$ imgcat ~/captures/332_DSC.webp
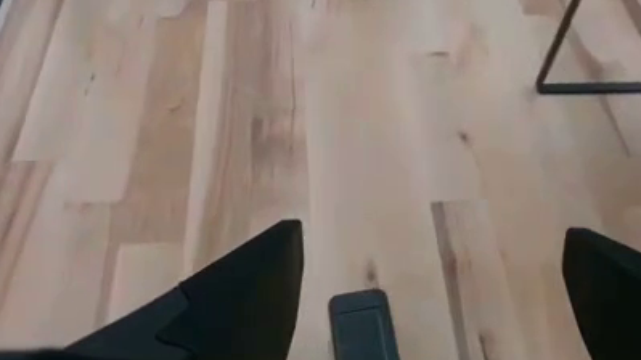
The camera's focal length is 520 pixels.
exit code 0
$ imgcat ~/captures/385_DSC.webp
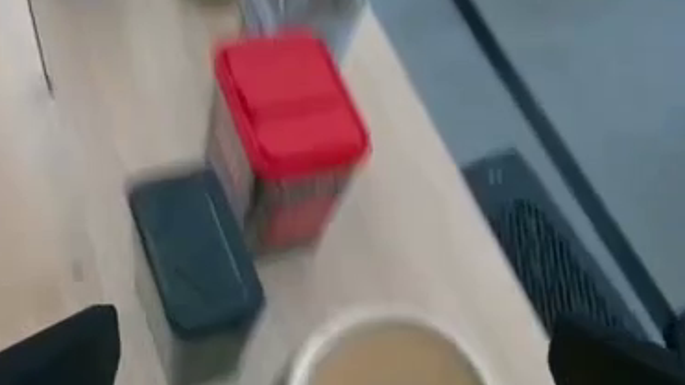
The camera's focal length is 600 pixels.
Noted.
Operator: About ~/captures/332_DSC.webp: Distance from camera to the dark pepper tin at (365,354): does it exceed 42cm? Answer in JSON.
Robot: {"value": false}
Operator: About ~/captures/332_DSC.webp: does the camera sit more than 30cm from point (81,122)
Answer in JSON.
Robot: {"value": true}
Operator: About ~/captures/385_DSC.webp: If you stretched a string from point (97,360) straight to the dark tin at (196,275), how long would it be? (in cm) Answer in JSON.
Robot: {"value_cm": 8.9}
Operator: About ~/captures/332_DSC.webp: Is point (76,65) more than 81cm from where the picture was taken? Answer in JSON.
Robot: {"value": false}
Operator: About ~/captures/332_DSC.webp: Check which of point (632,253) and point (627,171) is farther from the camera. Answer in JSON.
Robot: {"value": "point (627,171)"}
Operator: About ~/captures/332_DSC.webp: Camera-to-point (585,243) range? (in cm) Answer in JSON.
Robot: {"value_cm": 9.3}
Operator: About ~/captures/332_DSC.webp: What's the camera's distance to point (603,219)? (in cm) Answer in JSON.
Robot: {"value_cm": 38.2}
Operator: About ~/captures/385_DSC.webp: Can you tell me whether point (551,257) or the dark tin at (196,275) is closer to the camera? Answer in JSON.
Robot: {"value": "dark tin at (196,275)"}
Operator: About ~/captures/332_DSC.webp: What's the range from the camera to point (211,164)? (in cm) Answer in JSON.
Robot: {"value_cm": 41.5}
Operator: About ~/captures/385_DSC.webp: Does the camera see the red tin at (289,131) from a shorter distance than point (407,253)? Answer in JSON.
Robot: {"value": true}
